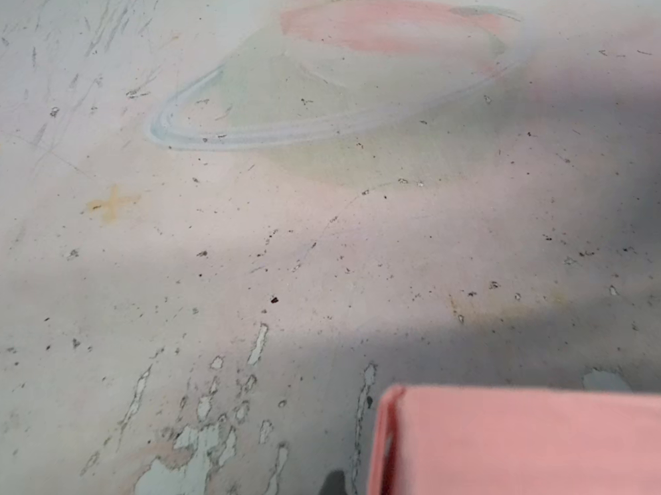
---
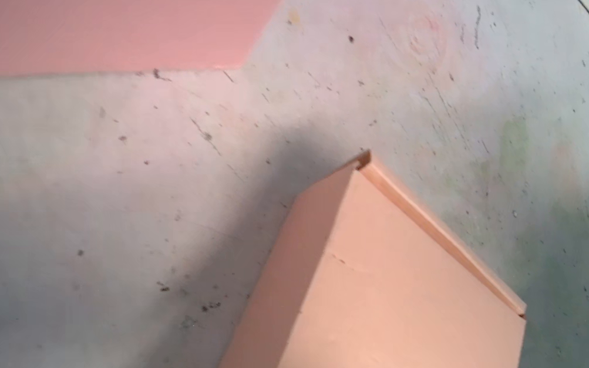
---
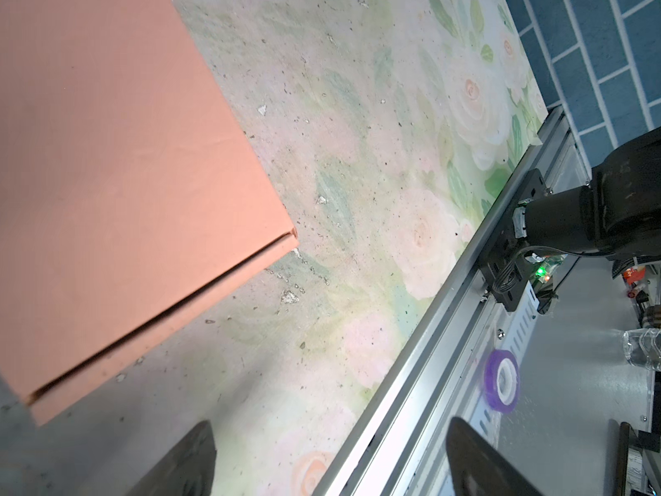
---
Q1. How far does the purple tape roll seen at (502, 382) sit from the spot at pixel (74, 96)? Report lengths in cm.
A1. 35.1 centimeters.

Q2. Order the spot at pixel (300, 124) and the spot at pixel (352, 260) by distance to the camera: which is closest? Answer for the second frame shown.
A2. The spot at pixel (352, 260).

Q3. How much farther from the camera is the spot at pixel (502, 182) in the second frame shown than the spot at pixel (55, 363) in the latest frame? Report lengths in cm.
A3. 18.1 centimeters.

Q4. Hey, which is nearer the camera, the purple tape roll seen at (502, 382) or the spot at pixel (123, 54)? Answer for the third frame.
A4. The spot at pixel (123, 54).

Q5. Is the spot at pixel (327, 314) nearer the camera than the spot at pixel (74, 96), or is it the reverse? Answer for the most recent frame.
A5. The spot at pixel (74, 96).

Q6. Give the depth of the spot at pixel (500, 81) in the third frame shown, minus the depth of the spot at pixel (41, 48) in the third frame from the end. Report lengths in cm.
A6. 7.0 centimeters.

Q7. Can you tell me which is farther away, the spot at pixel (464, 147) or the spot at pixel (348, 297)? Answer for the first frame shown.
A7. The spot at pixel (464, 147).

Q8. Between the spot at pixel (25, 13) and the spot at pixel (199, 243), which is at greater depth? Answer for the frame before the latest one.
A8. The spot at pixel (199, 243).

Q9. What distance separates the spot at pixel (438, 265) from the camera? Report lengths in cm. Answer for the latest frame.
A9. 25.5 centimeters.

